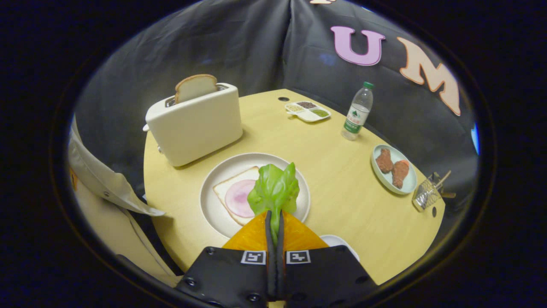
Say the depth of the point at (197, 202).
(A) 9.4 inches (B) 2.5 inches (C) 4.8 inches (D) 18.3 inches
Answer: (A)
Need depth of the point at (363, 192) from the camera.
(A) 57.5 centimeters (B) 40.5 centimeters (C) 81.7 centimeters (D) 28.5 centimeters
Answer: (D)
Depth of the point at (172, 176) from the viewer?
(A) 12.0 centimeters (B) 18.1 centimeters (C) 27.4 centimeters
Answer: (C)
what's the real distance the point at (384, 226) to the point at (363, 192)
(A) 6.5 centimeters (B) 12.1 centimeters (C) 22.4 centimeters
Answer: (B)
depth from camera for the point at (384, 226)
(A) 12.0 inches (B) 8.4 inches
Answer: (B)
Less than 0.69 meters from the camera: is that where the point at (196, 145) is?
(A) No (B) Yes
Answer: (B)
